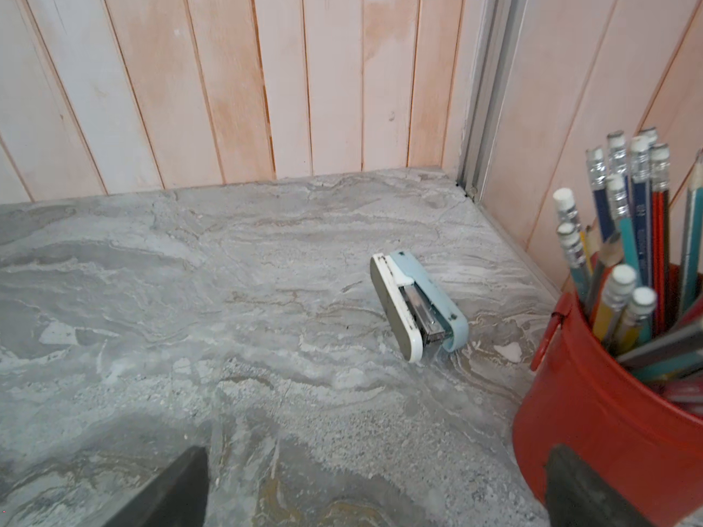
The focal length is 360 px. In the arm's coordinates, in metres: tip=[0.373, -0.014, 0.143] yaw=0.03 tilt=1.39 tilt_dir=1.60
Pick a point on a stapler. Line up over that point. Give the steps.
Stapler: pixel (419, 306)
Going straight down, the gripper lands: below the image
Error right in the image ≈ 0.039 m
Error up in the image ≈ 0.166 m
Image right, in the arm's axes = (cos(yaw), sin(yaw)) = (cos(0.03), sin(0.03)) = (1.000, 0.030)
Image up, in the arm's axes = (-sin(yaw), cos(yaw)) = (-0.030, 1.000)
Move = error right × image right + error up × image up = 0.039 × (1.000, 0.030) + 0.166 × (-0.030, 1.000) = (0.034, 0.167) m
New position = tip + move = (0.373, -0.014) + (0.034, 0.167) = (0.407, 0.153) m
Length of the move = √(0.034² + 0.167²) = 0.170 m
Lined up before the move (within 0.02 m)? 0.170 ≥ 0.02, so no
